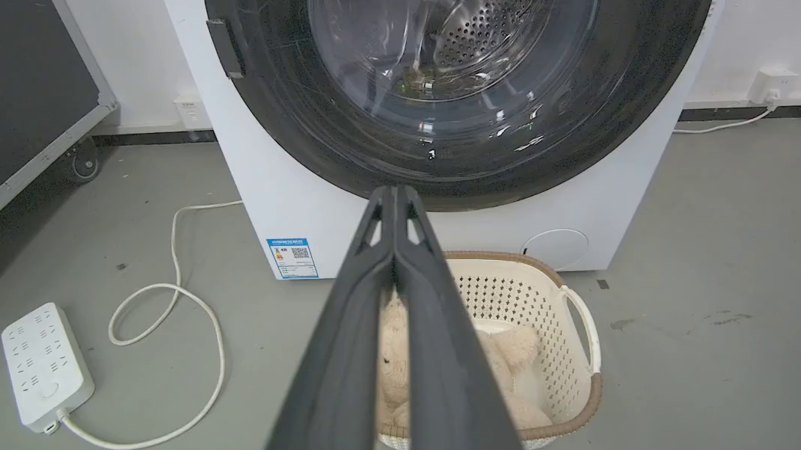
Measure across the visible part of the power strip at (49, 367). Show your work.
Actual span ≈ 11.2 cm
Endpoints: (11, 383), (81, 355)
Span in pixels = √((81 - 11)² + (383 - 355)²) = 75 px
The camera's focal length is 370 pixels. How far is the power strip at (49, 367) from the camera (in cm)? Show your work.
Distance from the camera = focal length · actual span / span in pixels = 370 · 11.2 / 75 = 55.3 cm
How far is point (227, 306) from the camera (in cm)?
67.3
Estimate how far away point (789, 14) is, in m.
0.872
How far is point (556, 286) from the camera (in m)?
0.501
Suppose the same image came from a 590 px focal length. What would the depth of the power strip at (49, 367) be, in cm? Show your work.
Distance from the camera = focal length · actual span / span in pixels = 590 · 11.2 / 75 = 88.1 cm
